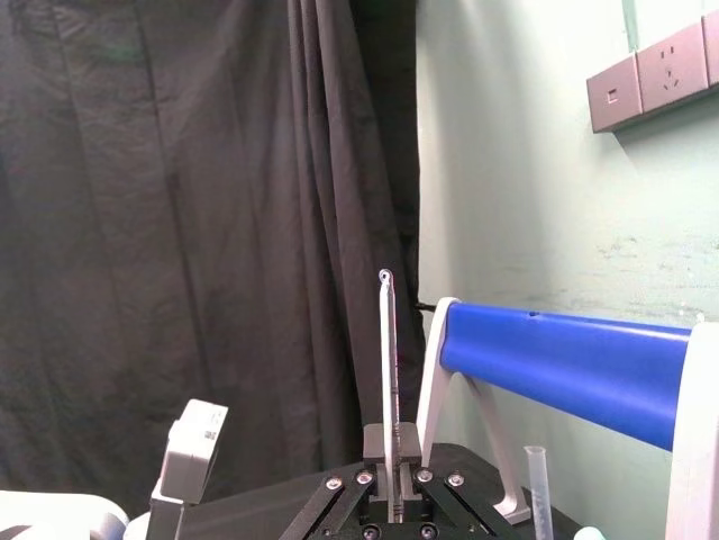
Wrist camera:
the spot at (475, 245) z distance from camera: 43 inches.
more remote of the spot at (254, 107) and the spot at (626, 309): The spot at (254, 107).
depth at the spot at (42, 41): 42 inches.
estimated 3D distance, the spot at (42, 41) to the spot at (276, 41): 22 inches.
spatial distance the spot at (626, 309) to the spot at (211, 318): 36 inches.
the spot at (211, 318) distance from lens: 44 inches.
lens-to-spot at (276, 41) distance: 44 inches.
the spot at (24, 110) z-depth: 42 inches.
